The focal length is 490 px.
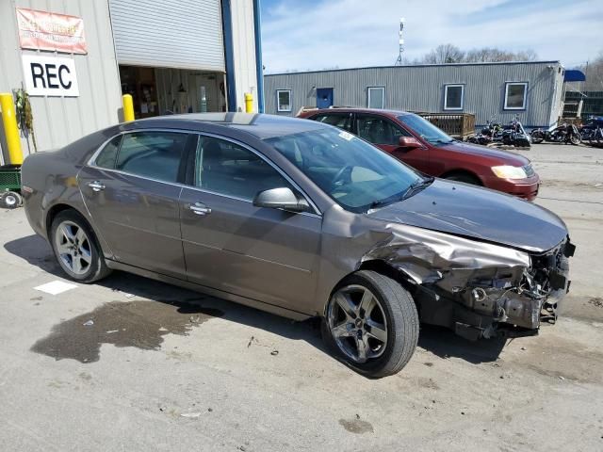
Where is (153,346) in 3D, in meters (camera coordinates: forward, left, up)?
(3.66, 1.10, -0.89)

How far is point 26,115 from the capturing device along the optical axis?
356 inches

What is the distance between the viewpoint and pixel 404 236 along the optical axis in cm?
311

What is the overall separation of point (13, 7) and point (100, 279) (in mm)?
6843

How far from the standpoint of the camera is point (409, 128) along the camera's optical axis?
7.70m

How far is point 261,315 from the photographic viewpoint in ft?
13.6

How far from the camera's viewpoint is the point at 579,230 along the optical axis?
6.83 meters

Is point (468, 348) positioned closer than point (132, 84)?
Yes

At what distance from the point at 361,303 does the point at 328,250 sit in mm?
413

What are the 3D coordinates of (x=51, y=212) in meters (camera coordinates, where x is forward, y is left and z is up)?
(4.82, 2.44, 0.13)

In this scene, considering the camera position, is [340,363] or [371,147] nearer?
[340,363]

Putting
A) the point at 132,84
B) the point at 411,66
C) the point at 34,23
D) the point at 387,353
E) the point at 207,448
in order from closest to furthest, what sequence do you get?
the point at 207,448
the point at 387,353
the point at 34,23
the point at 132,84
the point at 411,66

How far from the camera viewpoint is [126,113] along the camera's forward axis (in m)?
11.1

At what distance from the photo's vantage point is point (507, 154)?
7.45 meters

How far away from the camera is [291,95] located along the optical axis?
28672mm

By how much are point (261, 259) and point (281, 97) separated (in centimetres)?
2680

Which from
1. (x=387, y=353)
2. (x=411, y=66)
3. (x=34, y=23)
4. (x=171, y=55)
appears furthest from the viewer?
(x=411, y=66)

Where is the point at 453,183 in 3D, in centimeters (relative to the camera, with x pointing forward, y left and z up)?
(444, -137, 39)

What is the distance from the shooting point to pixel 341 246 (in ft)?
10.6

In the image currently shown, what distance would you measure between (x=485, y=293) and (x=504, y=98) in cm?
2433

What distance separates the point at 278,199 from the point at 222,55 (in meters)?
12.6

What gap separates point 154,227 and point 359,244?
1.81m

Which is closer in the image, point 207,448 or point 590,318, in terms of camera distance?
point 207,448
